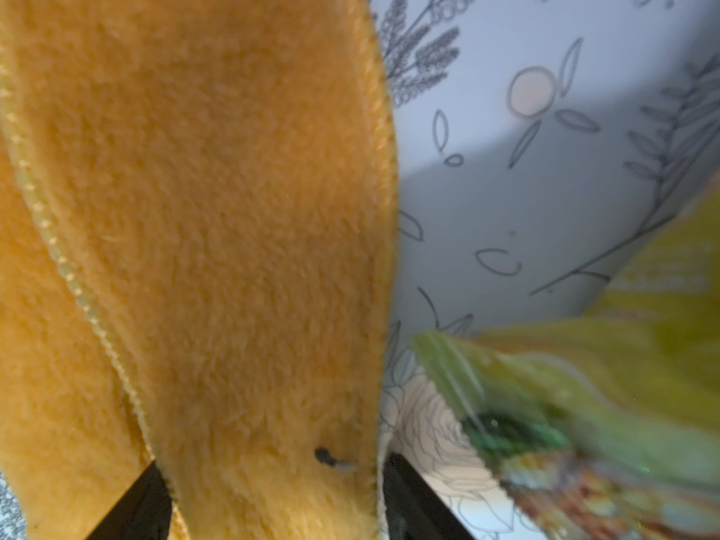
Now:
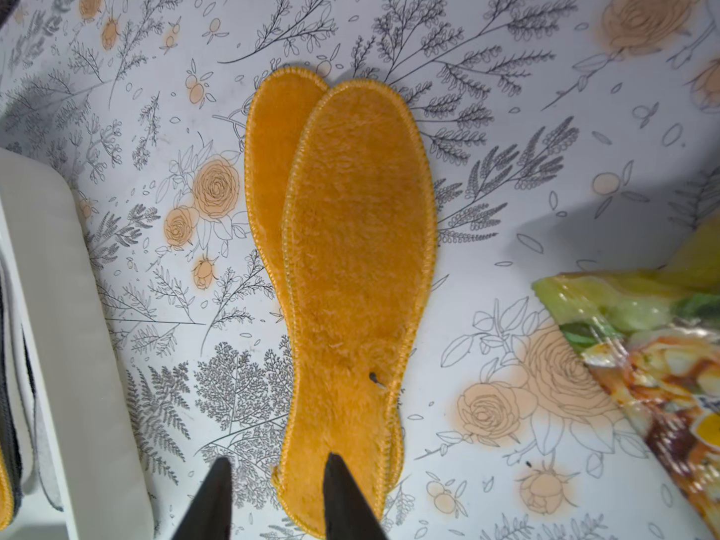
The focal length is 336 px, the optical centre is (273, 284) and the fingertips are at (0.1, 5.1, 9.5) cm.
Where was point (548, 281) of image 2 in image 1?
[441, 341]
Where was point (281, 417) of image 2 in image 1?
out of view
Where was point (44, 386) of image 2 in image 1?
out of view
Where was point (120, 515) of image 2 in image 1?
out of view
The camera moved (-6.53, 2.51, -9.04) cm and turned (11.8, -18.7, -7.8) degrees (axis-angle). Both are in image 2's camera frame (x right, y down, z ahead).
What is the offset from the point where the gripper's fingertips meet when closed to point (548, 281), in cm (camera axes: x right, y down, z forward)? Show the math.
Same point in image 1: (441, 341)
Lens distortion: small
With the camera's turn undone = (441, 341) rotated by (-11.8, 18.7, 7.8) degrees = (615, 485)
Shift in y = 485 − 281 = 204 px
Pixels from centre = 485 − 284 = 201 px
Depth = (focal length × move down − pixels from centre × move ahead) ÷ shift = (336 × 2.51 − 201 × (-9.04)) ÷ 204 = (843.36 − (-1817.04)) ÷ 204 = 2660.4 ÷ 204 = 13.0 cm
Right of the camera = (x − centre x) × depth ÷ focal length = (548 − 273) × 13.0 ÷ 336 = 10.6 cm
Down from the camera = (y − centre y) × depth ÷ focal length = (281 − 284) × 13.0 ÷ 336 = -0.1 cm
From the fingertips = (right, down, depth) − fingertips = (10.6, -0.1, 13.0) − (0.1, 5.1, 9.5) = (10.5, -5.2, 3.5) cm
Between the fingers? no
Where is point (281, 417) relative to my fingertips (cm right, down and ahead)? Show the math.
Same point in image 1: out of view, so can't triangulate
Depth ≈ 21.6 cm
Right of the camera ≈ 0.5 cm
Down from the camera ≈ 8.0 cm
From the fingertips = (right, down, depth) − fingertips = (0.5, 8.0, 21.6) − (0.1, 5.1, 9.5) = (0.4, 2.9, 12.1) cm
Between the fingers? no
